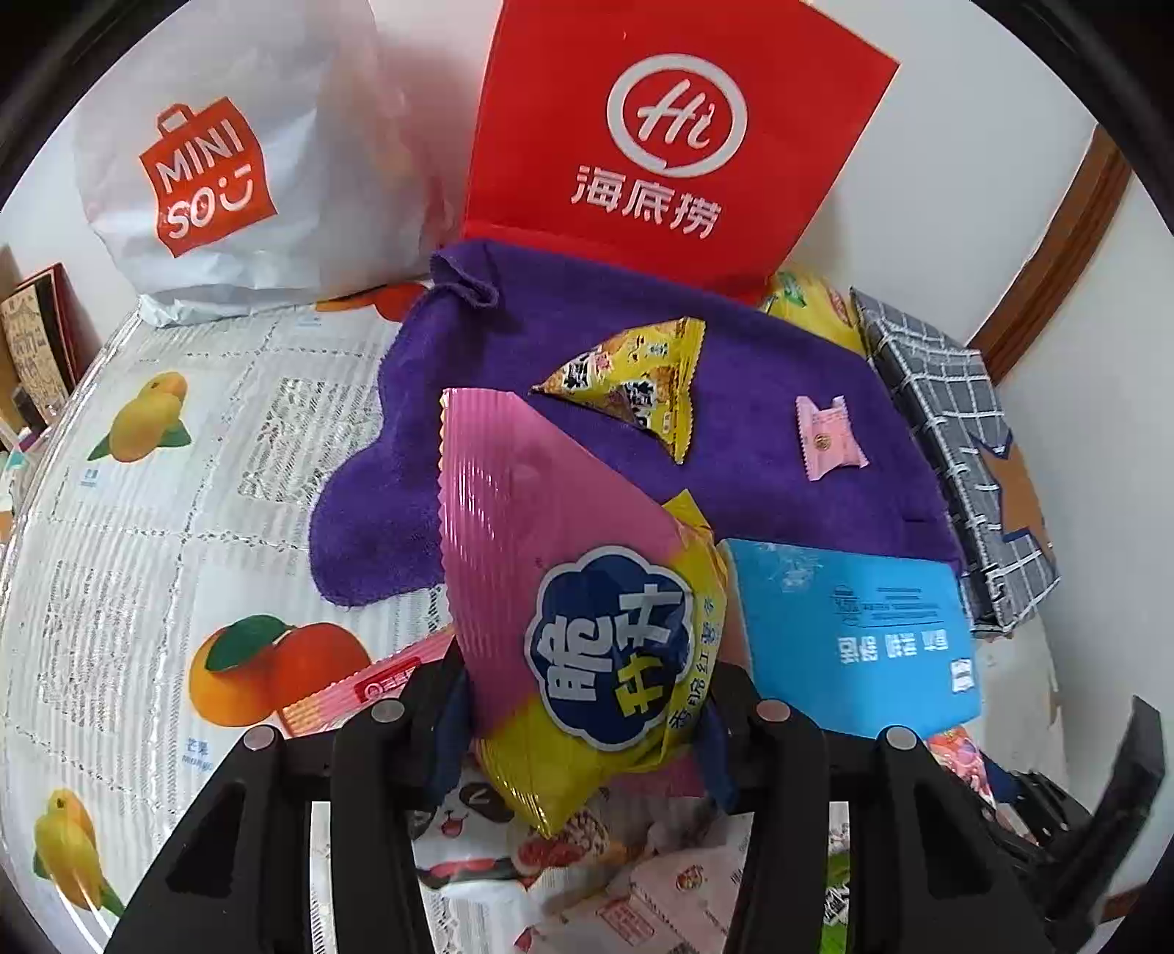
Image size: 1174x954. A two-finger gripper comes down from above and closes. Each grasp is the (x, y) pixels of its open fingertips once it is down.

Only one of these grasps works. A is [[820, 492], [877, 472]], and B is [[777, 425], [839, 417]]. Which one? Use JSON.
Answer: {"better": "B", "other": "misses"}

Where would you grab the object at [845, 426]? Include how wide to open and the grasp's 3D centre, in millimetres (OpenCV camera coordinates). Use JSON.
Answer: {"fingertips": [[792, 401], [873, 495]], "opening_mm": 88, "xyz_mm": [176, -44, 274]}

